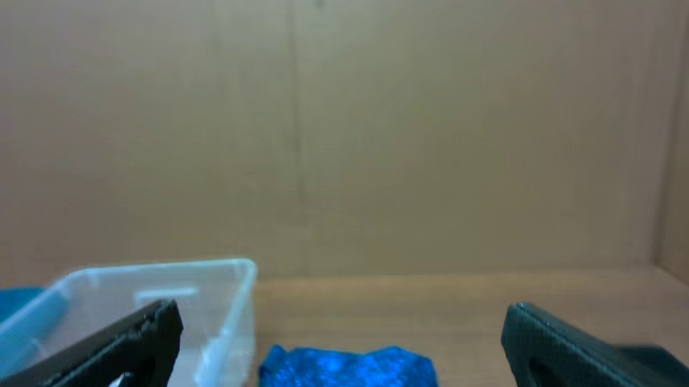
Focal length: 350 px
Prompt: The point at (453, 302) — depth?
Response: 601 millimeters

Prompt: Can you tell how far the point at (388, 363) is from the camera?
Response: 429 millimeters

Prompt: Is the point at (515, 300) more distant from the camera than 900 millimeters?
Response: No

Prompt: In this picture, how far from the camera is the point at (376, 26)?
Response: 568 millimeters

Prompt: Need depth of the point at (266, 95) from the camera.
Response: 606 millimeters

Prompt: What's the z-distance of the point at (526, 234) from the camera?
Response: 671 millimeters

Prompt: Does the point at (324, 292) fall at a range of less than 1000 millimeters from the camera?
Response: Yes

